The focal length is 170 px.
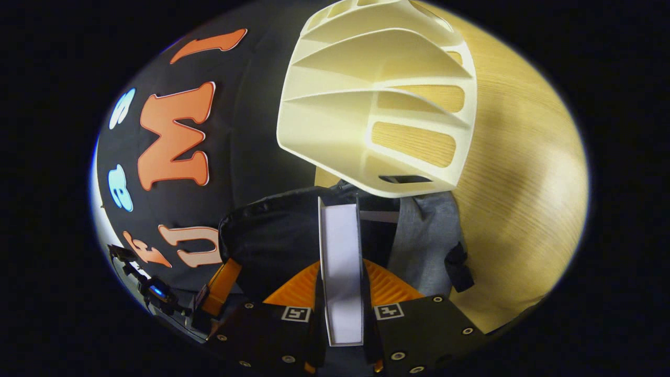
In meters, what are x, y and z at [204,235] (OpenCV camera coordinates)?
(-0.497, 0.184, 0.461)

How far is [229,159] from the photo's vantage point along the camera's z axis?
45.2cm

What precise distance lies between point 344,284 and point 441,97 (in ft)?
0.898

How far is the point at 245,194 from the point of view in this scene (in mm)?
540

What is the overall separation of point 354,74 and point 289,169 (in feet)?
1.462

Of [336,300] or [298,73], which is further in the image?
[298,73]

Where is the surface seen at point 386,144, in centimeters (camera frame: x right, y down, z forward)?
(8.8, -9.6, 27.4)

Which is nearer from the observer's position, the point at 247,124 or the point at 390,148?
the point at 390,148

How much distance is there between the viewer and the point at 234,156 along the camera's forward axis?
460mm

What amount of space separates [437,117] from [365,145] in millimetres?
159

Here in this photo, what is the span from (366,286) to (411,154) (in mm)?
216

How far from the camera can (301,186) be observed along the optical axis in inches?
25.82

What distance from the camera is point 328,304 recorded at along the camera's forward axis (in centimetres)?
10.3

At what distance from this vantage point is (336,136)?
29.3 cm

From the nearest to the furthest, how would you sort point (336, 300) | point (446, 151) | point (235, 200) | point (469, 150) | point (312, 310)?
point (312, 310)
point (336, 300)
point (469, 150)
point (446, 151)
point (235, 200)

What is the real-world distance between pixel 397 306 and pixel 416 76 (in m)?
0.318

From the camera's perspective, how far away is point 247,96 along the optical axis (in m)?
0.383

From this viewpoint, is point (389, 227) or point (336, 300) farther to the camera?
point (389, 227)

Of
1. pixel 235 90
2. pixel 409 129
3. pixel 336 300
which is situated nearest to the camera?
pixel 336 300

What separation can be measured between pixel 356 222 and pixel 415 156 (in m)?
0.167

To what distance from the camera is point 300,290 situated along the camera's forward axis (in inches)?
3.65

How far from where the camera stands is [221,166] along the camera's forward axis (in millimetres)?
445

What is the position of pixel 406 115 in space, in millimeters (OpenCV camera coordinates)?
(112, -138, 223)
